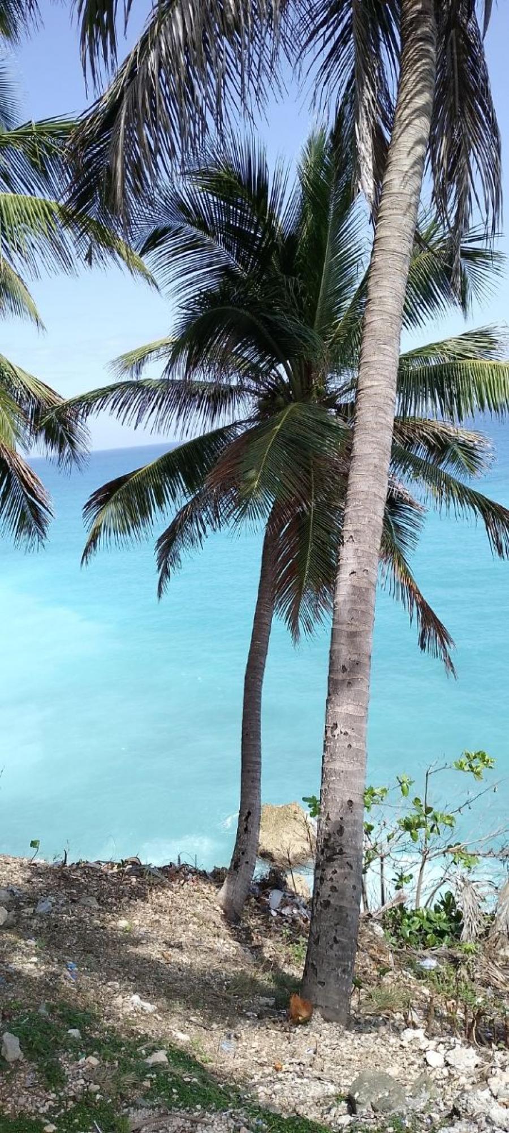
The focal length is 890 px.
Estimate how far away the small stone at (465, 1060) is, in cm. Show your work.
Endpoints: (445, 1060), (481, 1060)
Physical size ≈ 21.5 cm
Size in the image = 481 - 445 = 36 px
Depth = focal length × physical size / size in the image = 890 × 21.5 / 36 = 531.5 cm
